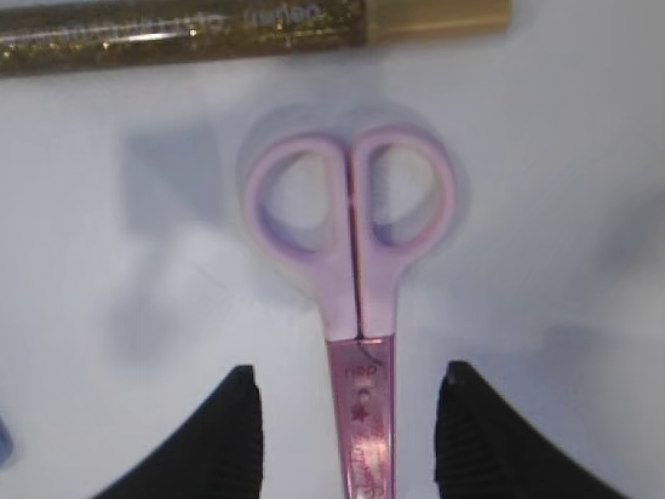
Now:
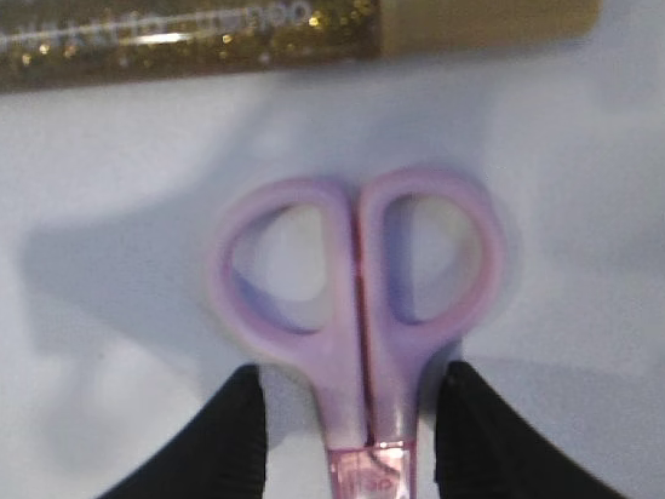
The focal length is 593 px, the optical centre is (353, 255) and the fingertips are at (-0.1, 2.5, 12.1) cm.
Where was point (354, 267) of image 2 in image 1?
[348, 201]
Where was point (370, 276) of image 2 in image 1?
[360, 209]
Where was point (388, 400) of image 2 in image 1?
[373, 303]
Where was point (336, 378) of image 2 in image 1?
[334, 285]
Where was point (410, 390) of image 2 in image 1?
[390, 296]
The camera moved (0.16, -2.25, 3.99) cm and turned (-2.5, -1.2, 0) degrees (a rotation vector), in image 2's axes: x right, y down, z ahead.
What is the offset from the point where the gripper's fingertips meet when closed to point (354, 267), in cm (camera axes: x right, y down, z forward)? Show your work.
Match in image 1: (348, 201)
Lens distortion: small
With the camera's turn undone = (348, 201) rotated by (2.5, 1.2, 0) degrees = (360, 175)
Parallax in y = 175 − 267 = -92 px
Pixels from centre = 175 − 255 = -80 px
Depth = (focal length × move down − pixels from centre × move ahead) ÷ parallax = (593 × (-2.25) − (-80) × 3.99) ÷ (-92) = (-1334.25 − (-319.2)) ÷ (-92) = -1015.05 ÷ (-92) = 11.0 cm
Right of the camera = (x − centre x) × depth ÷ focal length = (354 − 353) × 11.0 ÷ 593 = 0.0 cm
Down from the camera = (y − centre y) × depth ÷ focal length = (267 − 255) × 11.0 ÷ 593 = 0.2 cm
Offset = (right, down, depth) − fingertips = (0.0, 0.2, 11.0) − (-0.1, 2.5, 12.1) = (0.1, -2.3, -1.1) cm
Between the fingers? no
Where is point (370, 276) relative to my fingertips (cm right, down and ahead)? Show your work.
Match in image 1: (360, 209)
Lens distortion: small
With the camera's turn undone = (360, 209) rotated by (2.5, 1.2, 0) degrees = (372, 183)
Parallax in y = 183 − 276 = -93 px
Pixels from centre = 183 − 255 = -72 px
Depth = (focal length × move down − pixels from centre × move ahead) ÷ parallax = (593 × (-2.25) − (-72) × 3.99) ÷ (-93) = (-1334.25 − (-287.28)) ÷ (-93) = -1046.97 ÷ (-93) = 11.3 cm
Right of the camera = (x − centre x) × depth ÷ focal length = (370 − 353) × 11.3 ÷ 593 = 0.3 cm
Down from the camera = (y − centre y) × depth ÷ focal length = (276 − 255) × 11.3 ÷ 593 = 0.4 cm
Offset = (right, down, depth) − fingertips = (0.3, 0.4, 11.3) − (-0.1, 2.5, 12.1) = (0.4, -2.1, -0.8) cm
Between the fingers? no
